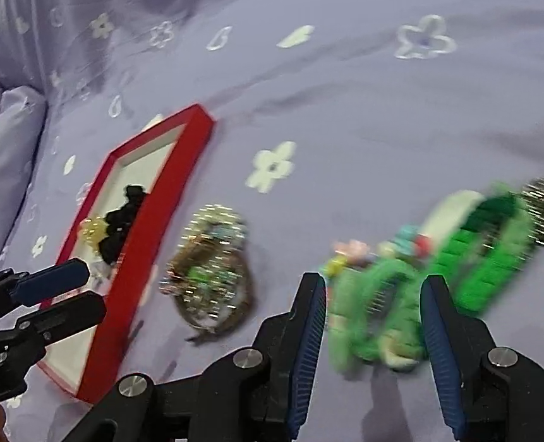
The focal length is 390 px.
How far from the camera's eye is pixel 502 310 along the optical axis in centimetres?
13.3

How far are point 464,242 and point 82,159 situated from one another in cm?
61.0

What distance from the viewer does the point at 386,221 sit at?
19.5 centimetres

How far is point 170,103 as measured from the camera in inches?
18.70

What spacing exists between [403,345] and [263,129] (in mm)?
215

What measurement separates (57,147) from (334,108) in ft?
2.17

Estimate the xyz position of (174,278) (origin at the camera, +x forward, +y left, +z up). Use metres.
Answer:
(0.252, 0.066, -0.038)

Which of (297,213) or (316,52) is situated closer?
(297,213)

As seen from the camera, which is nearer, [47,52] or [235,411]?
[235,411]

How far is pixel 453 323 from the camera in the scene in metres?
0.09

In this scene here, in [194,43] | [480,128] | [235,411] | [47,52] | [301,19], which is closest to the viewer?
[235,411]

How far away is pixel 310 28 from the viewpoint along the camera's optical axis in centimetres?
34.0

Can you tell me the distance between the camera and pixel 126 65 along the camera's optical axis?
56.2 cm

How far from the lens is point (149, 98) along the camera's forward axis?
0.52 metres

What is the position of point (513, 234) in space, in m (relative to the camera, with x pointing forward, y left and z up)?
(0.135, -0.097, -0.007)

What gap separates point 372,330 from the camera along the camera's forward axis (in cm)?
16.0

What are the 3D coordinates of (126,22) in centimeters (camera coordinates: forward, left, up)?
(54.1, 25.3, 30.5)

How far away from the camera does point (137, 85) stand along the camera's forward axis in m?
0.54

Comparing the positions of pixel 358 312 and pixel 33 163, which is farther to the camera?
pixel 33 163

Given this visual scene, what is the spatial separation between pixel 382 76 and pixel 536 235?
0.16m

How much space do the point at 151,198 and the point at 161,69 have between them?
285 millimetres

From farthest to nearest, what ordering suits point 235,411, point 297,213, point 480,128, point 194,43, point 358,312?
point 194,43, point 297,213, point 480,128, point 358,312, point 235,411

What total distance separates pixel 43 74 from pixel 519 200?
92.0 centimetres
